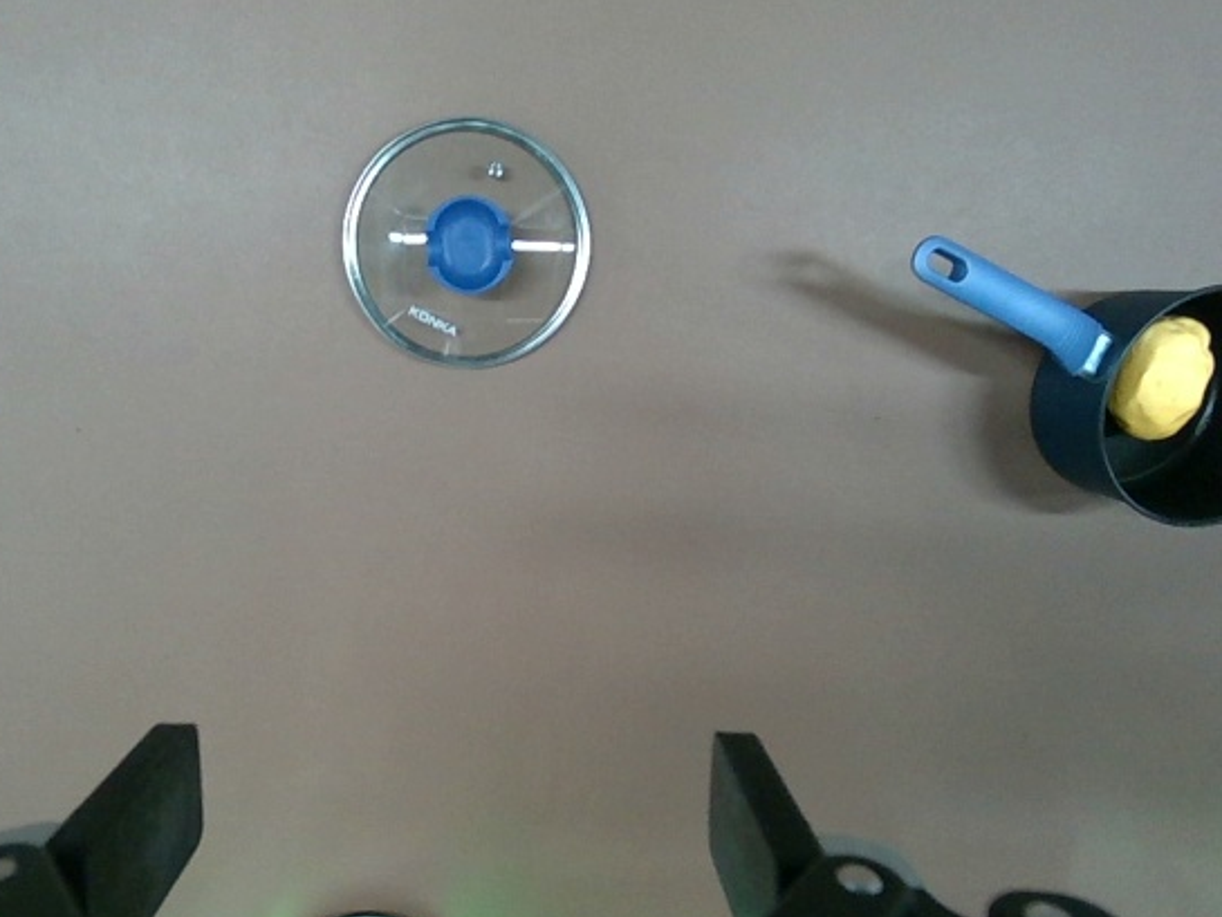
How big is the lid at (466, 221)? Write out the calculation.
True span ≈ 17.2 cm
Edges: (466, 119), (466, 366)
Span in the image = 366 − 119 = 247 px
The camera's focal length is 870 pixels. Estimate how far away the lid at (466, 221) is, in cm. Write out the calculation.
Depth = focal length × true span ÷ span in the image = 870 × 17.2 ÷ 247 = 60.6 cm
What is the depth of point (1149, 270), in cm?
66.5
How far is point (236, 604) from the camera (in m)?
0.656
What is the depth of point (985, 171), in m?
0.641
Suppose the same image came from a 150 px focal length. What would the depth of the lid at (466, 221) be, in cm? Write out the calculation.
Depth = focal length × true span ÷ span in the image = 150 × 17.2 ÷ 247 = 10.4 cm
